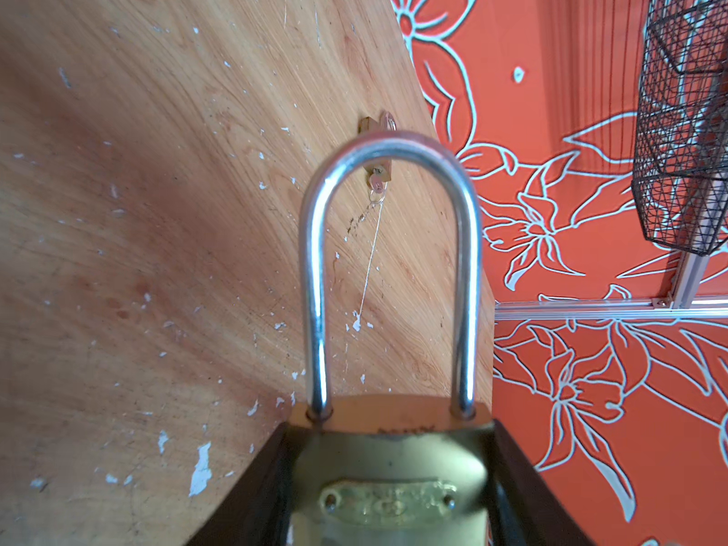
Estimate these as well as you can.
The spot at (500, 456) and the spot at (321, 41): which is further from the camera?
The spot at (321, 41).
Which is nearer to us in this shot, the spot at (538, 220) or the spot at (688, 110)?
The spot at (688, 110).
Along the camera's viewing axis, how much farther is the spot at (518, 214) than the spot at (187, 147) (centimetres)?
About 44.7 cm.
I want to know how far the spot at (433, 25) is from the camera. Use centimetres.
About 40.7 cm.
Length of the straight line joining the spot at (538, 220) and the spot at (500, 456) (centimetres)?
About 63.9 cm.
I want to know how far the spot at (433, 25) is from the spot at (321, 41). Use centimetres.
About 24.9 cm.
